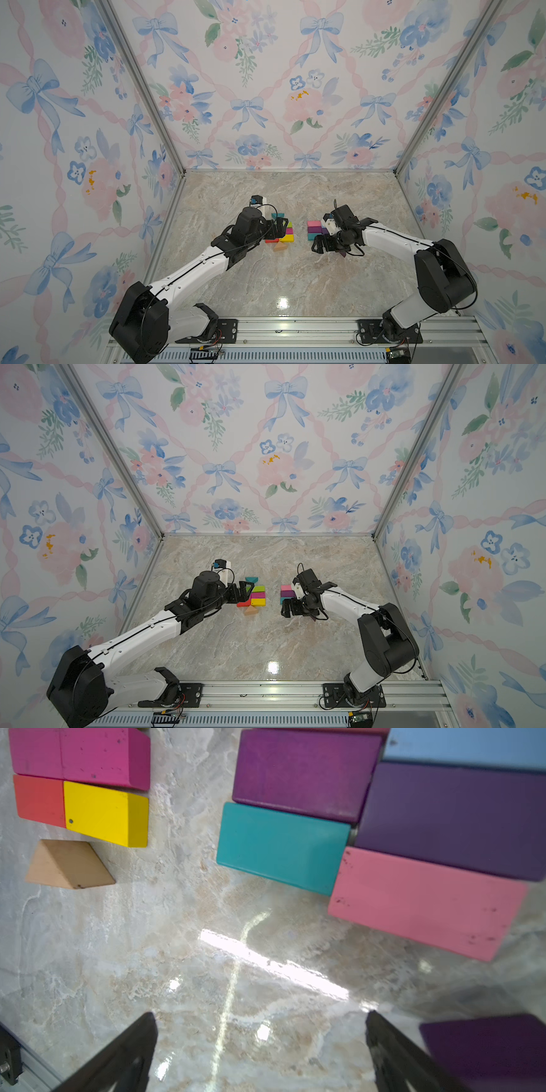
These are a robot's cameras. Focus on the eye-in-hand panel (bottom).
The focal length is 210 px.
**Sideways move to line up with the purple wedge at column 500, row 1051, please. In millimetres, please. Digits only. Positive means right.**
+89

